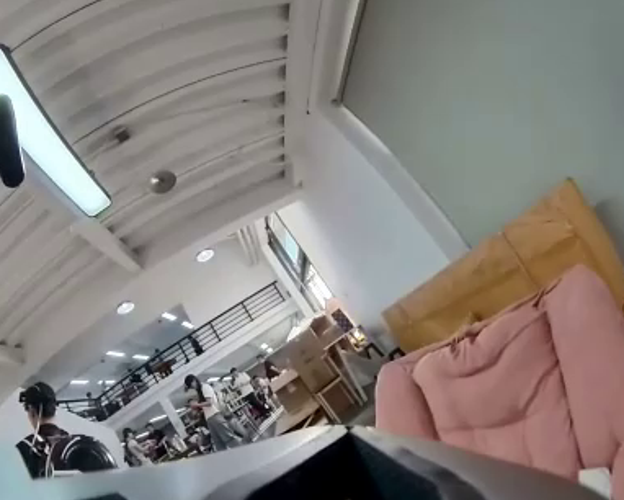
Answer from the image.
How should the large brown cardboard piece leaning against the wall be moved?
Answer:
Hold both edges and avoid bending it
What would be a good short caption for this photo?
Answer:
Tilted view of a busy indoor workspace
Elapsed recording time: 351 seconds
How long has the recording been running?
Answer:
The recording has been running for 351 seconds.
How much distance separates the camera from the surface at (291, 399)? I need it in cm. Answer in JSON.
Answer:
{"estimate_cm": 273}
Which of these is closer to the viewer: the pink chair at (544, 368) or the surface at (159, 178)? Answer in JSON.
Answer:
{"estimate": "pink chair at (544, 368)"}
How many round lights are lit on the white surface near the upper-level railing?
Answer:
There are two round lights.
